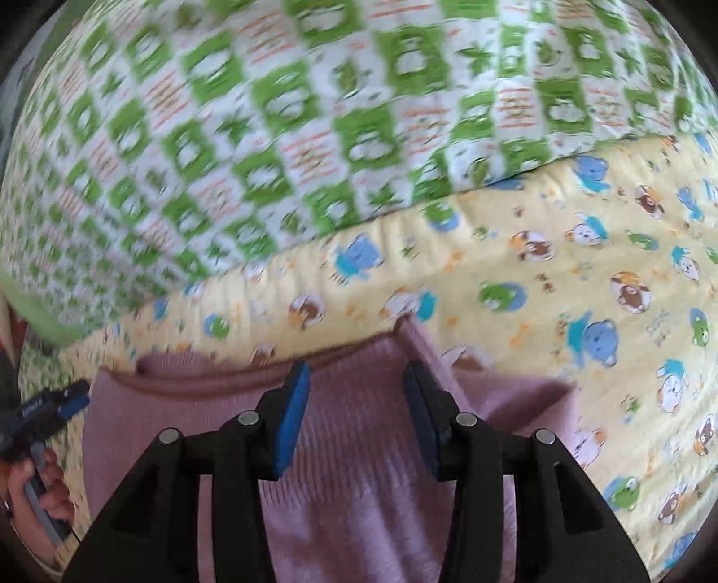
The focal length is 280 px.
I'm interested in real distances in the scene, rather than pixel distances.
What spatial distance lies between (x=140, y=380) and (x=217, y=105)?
0.249 metres

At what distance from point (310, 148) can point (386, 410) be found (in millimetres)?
165

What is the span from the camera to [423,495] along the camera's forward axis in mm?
95

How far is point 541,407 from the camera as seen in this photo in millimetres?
93

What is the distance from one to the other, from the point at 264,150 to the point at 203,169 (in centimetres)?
5.0

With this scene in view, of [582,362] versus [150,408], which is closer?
[582,362]

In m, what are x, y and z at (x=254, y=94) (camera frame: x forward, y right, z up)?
(0.131, -0.064, 0.127)

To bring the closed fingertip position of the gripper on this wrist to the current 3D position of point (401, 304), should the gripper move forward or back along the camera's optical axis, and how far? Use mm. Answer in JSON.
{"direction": "forward", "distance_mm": 43}

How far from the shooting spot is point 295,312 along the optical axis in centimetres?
20.5

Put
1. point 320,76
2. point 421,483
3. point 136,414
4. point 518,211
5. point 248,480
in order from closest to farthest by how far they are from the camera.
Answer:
1. point 248,480
2. point 421,483
3. point 320,76
4. point 518,211
5. point 136,414

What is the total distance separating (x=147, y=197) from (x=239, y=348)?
0.153 m

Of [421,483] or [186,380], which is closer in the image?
[421,483]

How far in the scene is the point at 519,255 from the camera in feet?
0.506

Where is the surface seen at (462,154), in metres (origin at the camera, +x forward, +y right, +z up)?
(0.169, 0.076, 0.101)

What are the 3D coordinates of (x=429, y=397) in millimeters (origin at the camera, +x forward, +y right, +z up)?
(88, 25, -35)

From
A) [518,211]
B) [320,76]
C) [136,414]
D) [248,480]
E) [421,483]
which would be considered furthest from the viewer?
[136,414]

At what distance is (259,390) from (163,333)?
168 mm

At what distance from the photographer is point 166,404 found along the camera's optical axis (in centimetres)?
17.5

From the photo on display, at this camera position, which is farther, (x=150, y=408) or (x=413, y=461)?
(x=150, y=408)

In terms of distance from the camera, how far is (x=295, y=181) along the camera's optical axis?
0.608 ft

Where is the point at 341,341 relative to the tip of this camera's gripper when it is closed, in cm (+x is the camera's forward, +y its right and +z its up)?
(4.7, -1.1, 0.7)

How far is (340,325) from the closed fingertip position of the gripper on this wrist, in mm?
58

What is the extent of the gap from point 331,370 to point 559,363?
0.122 m

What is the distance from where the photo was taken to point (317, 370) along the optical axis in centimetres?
14.6

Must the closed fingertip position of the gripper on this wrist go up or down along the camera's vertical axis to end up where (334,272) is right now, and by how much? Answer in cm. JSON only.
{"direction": "up", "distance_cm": 5.4}

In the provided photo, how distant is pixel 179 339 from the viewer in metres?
0.228

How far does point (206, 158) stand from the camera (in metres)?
0.160
